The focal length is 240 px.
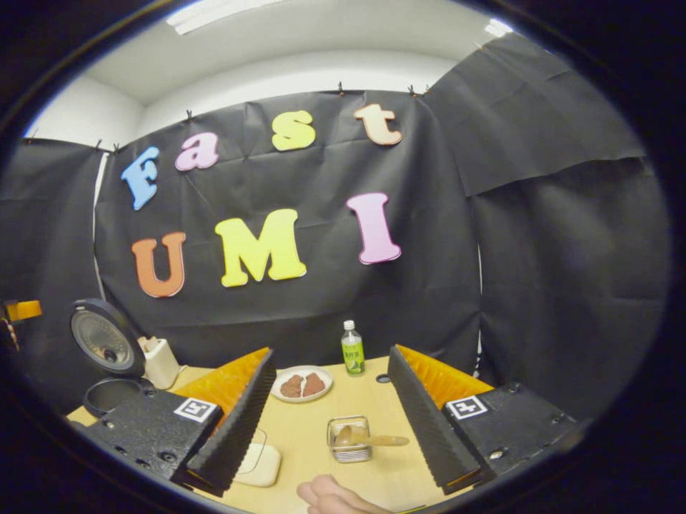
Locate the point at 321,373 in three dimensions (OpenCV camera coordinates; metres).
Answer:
(-0.063, 0.423, 0.649)

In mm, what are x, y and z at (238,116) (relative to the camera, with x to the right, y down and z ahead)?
(-500, -804, 859)

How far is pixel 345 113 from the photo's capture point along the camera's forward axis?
36.75 inches

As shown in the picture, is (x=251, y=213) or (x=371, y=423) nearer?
(x=371, y=423)

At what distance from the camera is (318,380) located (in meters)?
0.612

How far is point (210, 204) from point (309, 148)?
0.517 m

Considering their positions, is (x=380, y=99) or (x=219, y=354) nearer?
(x=219, y=354)

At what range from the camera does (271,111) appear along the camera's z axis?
0.886 metres

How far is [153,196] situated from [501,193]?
1.536 meters

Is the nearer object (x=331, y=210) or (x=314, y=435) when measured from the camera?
(x=314, y=435)

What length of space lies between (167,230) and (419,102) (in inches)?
57.61

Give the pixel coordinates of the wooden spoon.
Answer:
[360,437]

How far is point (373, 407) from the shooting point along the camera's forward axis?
18.54 inches

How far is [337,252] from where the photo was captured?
920mm

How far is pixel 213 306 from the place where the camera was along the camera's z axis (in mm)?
826

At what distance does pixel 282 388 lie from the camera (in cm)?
56.9

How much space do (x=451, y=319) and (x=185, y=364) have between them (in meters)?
1.252

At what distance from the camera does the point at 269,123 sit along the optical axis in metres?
0.886
